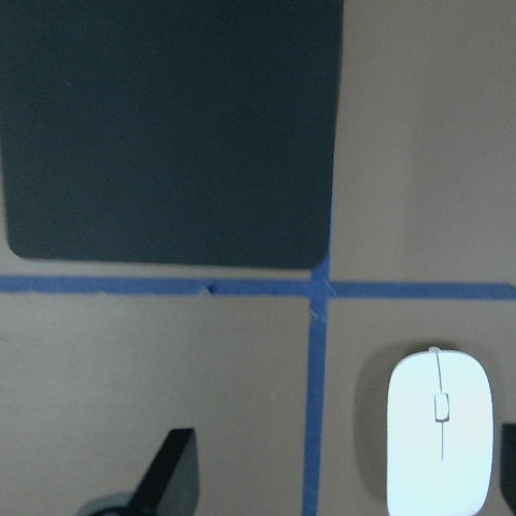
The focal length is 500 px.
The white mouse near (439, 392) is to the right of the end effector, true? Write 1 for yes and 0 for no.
1
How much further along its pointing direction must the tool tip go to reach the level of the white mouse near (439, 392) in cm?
10.6
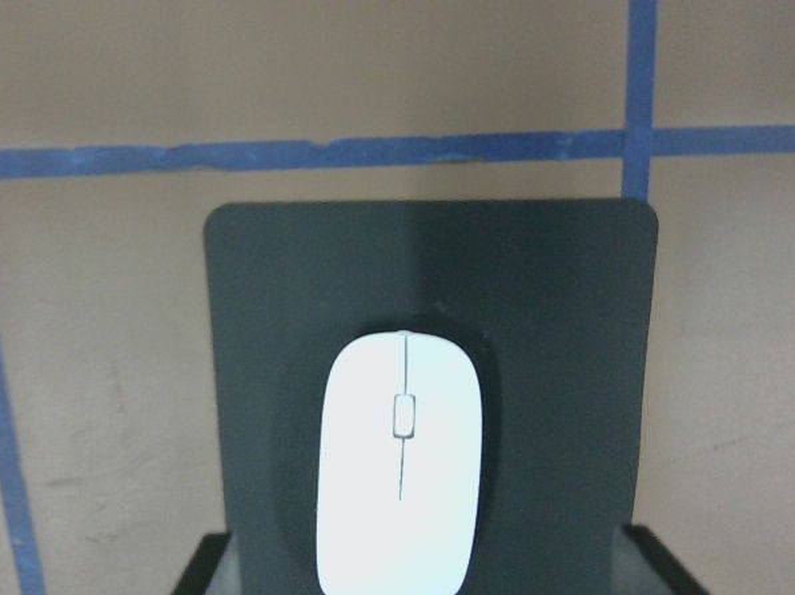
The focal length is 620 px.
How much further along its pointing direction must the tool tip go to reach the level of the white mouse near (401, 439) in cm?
5.8
